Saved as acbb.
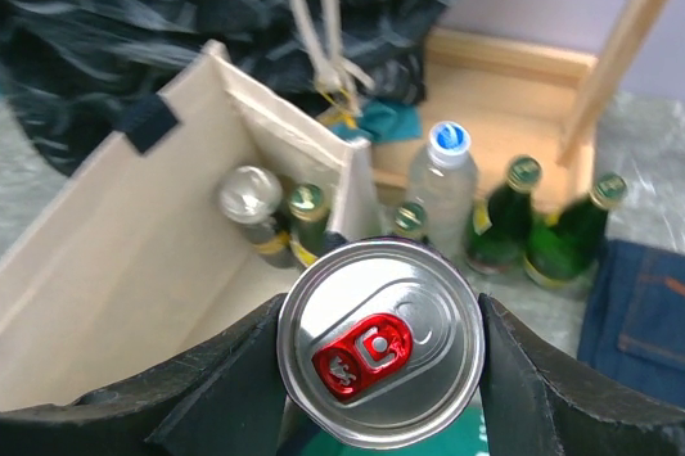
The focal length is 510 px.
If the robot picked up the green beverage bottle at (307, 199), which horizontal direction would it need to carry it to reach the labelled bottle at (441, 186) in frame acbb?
right
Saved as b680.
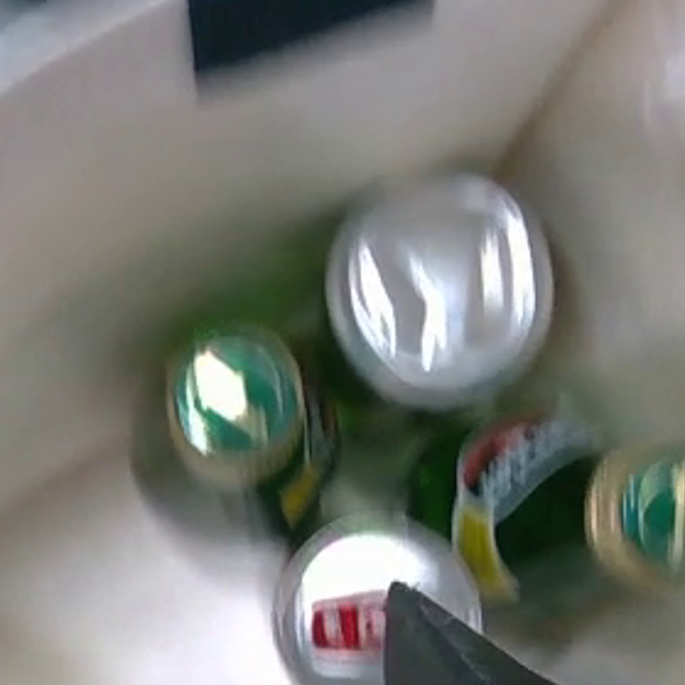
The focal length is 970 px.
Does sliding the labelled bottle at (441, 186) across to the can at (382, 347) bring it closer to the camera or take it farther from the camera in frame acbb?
closer
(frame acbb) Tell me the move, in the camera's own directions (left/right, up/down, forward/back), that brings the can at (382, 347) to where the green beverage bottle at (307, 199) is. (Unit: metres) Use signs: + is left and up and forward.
(0.069, 0.061, 0.275)
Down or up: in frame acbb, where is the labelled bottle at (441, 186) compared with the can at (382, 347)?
up
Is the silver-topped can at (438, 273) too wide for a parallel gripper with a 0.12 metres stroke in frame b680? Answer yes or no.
No.
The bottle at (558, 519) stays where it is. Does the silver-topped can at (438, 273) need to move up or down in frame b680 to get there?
down
